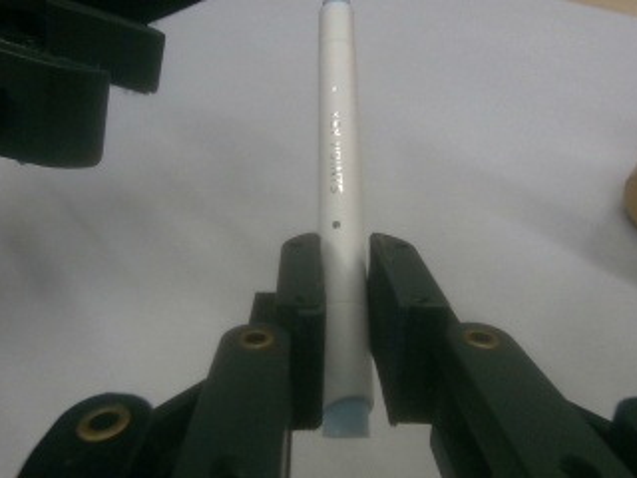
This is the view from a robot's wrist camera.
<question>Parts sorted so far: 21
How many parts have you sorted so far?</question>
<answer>I've sorted 21 parts so far.</answer>
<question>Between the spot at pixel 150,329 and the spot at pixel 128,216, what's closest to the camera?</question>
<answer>The spot at pixel 150,329.</answer>
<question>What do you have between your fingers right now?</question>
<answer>I have a slim white pen-like stick with a pale blue end between my fingers.</answer>
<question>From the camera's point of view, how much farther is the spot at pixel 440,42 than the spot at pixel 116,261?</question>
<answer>11.4 cm.</answer>
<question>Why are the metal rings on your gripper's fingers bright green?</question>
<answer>They're not green; they're brass-coloured.</answer>
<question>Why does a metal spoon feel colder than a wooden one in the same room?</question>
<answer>Metal conducts heat away from your hand faster than wood does.</answer>
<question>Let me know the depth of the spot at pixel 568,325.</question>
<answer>16.8 cm.</answer>
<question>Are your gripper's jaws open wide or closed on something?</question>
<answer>They're closed on something.</answer>
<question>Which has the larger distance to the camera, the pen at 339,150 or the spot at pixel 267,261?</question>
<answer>The spot at pixel 267,261.</answer>
